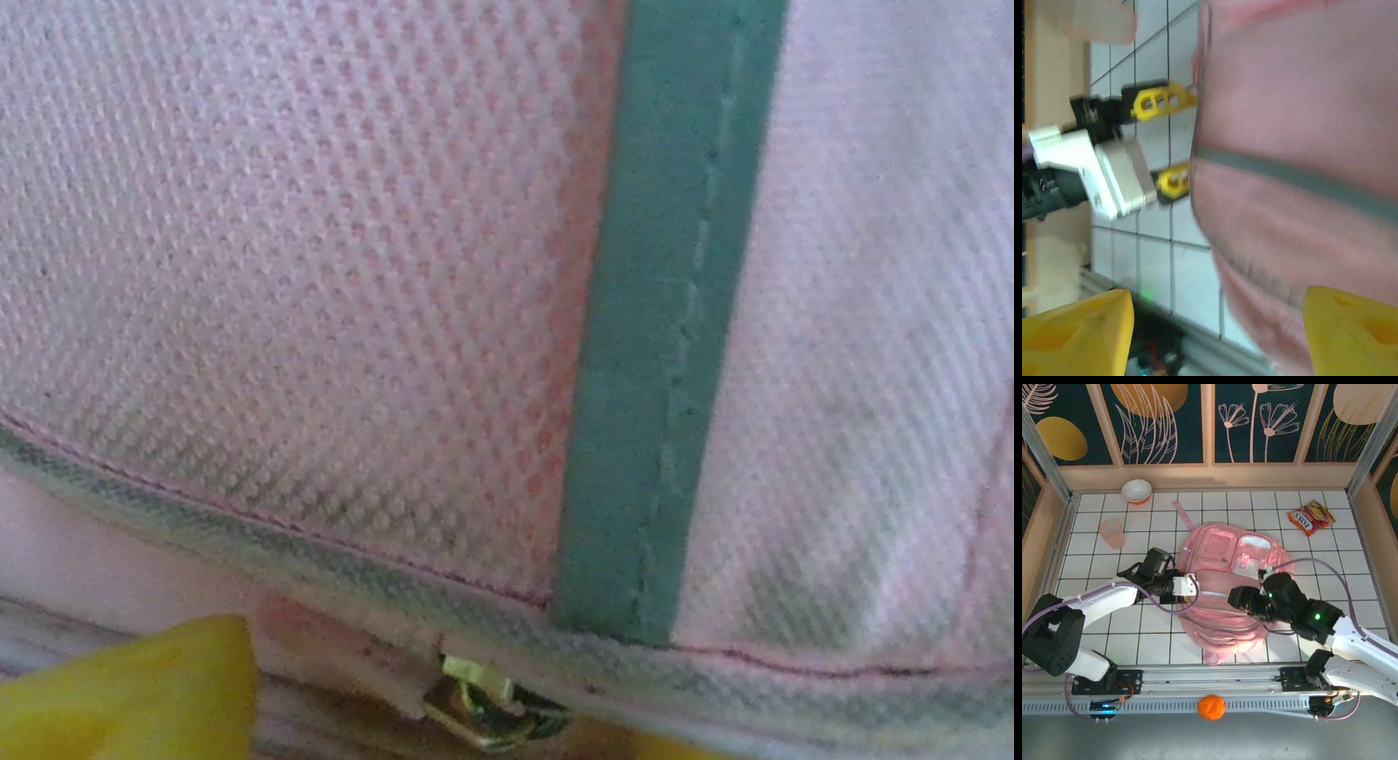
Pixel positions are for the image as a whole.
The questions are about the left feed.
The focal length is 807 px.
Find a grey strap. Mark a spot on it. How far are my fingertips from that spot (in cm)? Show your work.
Where the fingertips would meet: at (441, 663), depth ~ 9.4 cm
Grey strap: at (678, 244), depth ~ 6.3 cm
Ahead = object depth - fingertip depth = 6.3 - 9.4 = -3.1 cm
Right of the fingertips ~ 1.8 cm
Down from the fingertips ~ -4.4 cm
Total distance = sqrt(ahead**2 + right**2 + down**2) = sqrt((-3.1)**2 + 1.8**2 + (-4.4)**2) = 5.7 cm
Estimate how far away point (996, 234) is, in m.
0.061
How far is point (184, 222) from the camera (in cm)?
7.7
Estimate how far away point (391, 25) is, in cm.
7.0
